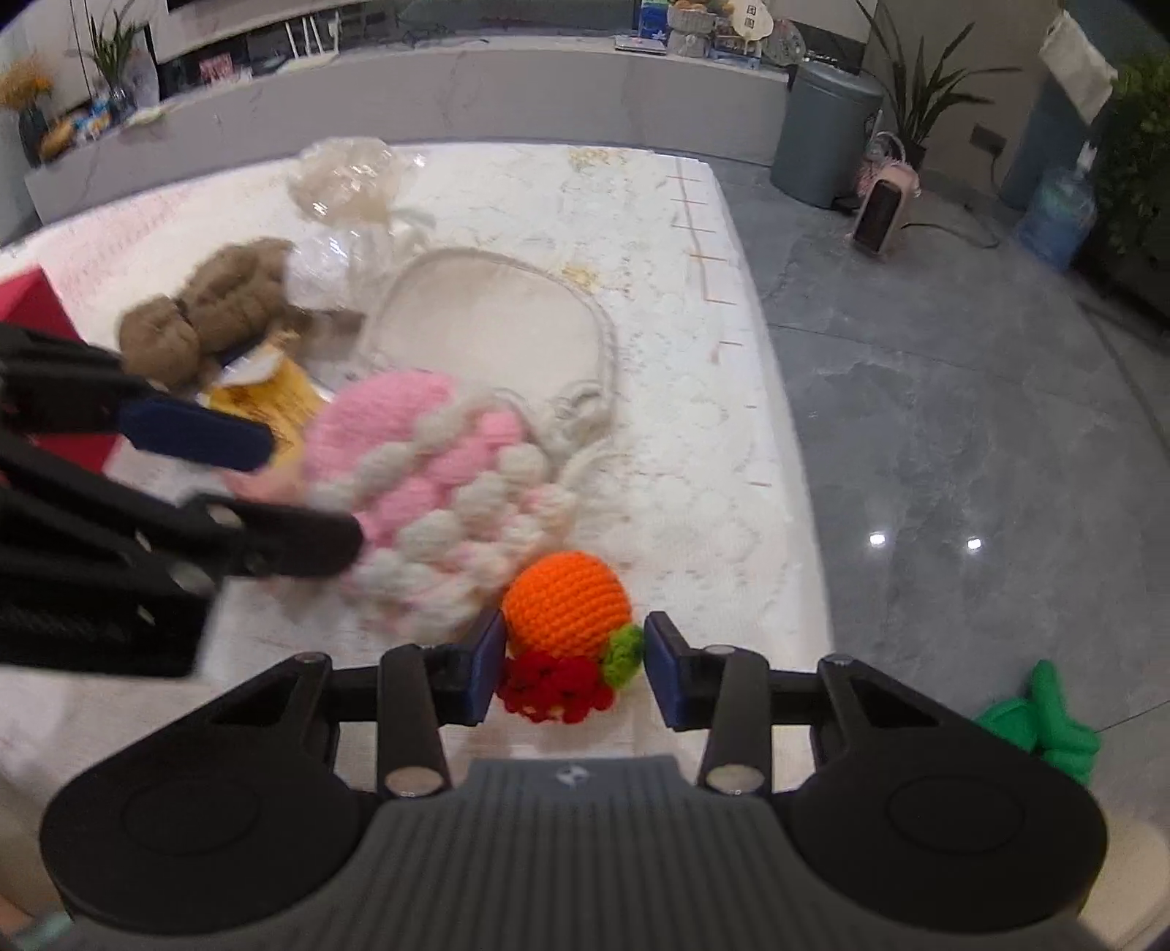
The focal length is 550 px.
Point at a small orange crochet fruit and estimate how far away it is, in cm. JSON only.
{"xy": [575, 638], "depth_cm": 14.0}
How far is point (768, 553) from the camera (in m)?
0.219
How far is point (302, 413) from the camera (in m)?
0.202
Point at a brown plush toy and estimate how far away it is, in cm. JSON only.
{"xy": [233, 302], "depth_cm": 23.8}
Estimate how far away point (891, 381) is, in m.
0.877
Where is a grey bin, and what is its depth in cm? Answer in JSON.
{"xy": [831, 104], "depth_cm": 101.1}
